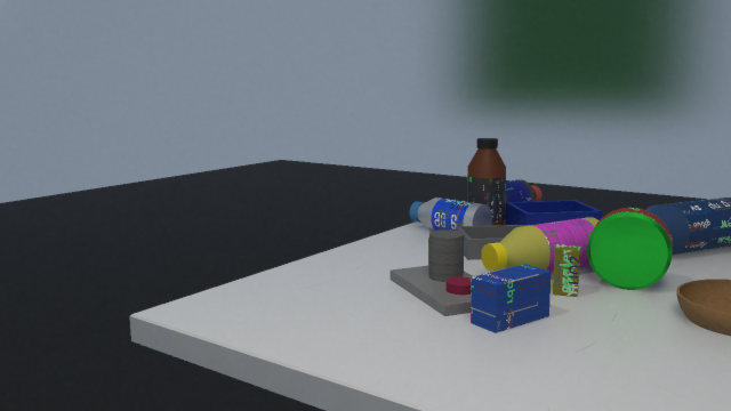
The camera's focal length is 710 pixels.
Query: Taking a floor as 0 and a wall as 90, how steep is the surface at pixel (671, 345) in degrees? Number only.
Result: 0
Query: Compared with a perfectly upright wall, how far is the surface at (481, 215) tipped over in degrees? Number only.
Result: 1
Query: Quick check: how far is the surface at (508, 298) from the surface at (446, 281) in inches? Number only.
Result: 4
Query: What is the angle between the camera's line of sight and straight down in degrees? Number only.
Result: 79
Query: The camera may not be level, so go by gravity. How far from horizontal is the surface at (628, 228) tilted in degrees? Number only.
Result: 90
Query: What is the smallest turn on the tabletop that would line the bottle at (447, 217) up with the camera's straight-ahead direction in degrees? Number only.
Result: 47
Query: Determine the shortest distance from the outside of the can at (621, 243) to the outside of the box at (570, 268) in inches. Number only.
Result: 1
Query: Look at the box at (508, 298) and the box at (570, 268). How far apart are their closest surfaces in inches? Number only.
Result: 2
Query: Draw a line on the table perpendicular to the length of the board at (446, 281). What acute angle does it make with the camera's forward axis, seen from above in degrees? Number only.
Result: 69
